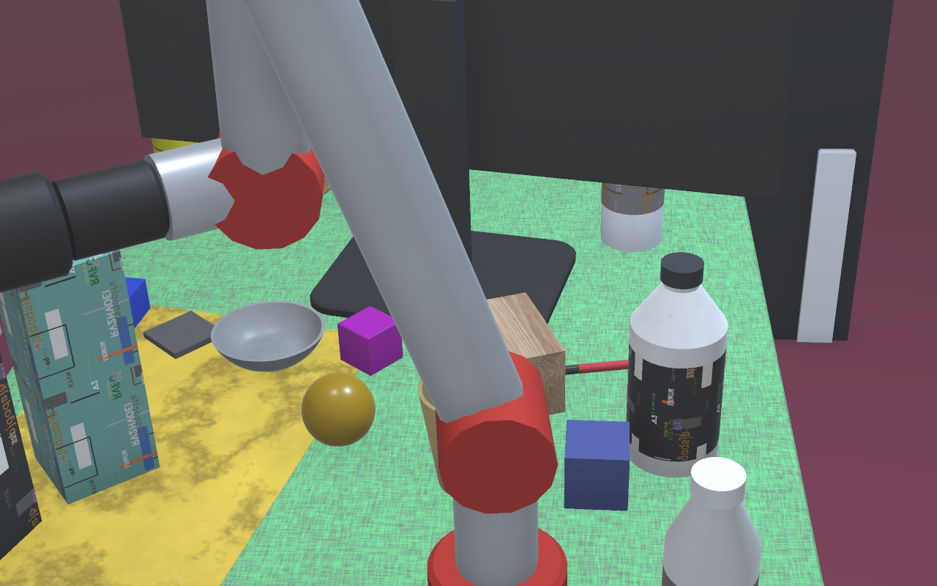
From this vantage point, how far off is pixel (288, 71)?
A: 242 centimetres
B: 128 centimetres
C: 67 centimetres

C

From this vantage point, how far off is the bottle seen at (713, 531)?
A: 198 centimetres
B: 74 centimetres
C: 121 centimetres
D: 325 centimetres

B

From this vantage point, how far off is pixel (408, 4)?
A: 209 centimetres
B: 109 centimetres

B

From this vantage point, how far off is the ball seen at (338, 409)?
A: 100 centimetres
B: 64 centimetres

A

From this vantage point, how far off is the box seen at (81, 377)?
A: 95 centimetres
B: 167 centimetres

A

